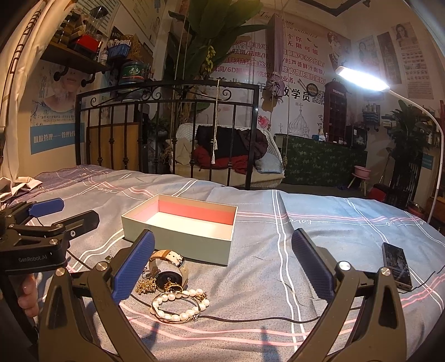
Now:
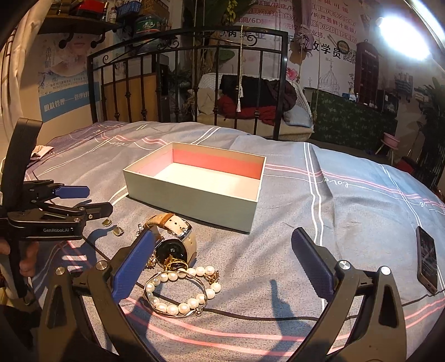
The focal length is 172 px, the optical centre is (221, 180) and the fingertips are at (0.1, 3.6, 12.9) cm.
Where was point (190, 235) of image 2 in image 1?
[184, 265]
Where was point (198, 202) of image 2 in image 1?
[184, 243]
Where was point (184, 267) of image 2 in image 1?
[179, 289]
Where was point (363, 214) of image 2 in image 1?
[325, 243]
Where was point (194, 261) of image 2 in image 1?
[186, 286]
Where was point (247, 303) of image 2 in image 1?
[231, 310]
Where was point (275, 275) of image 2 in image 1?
[249, 292]
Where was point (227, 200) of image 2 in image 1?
[207, 241]
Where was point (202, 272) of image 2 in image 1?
[193, 293]
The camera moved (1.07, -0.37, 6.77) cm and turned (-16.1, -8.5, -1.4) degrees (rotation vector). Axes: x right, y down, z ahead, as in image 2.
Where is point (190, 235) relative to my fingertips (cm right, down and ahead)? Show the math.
Same point in image 1: (184, 265)
Lens distortion: too large to triangulate
Estimated depth ≈ 14.7 cm
Right of the camera ≈ -2.8 cm
Down from the camera ≈ 5.0 cm
From the fingertips = (right, down, depth) - fingertips = (-2.8, 5.0, 14.7) - (0.1, 3.6, 12.9) = (-2.9, 1.4, 1.8) cm
Would the fingertips close on that exact spot? maybe
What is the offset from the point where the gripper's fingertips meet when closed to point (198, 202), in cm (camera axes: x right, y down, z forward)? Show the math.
Same point in image 1: (184, 243)
Lens distortion: too large to triangulate
Estimated depth ≈ 20.7 cm
Right of the camera = (x - centre x) × depth / focal length = (198 - 221) × 20.7 / 172 = -2.8 cm
Down from the camera = (y - centre y) × depth / focal length = (202 - 180) × 20.7 / 172 = 2.6 cm
From the fingertips = (right, down, depth) - fingertips = (-2.8, 2.6, 20.7) - (0.1, 3.6, 12.9) = (-2.9, -1.0, 7.8) cm
Would the fingertips close on that exact spot? no
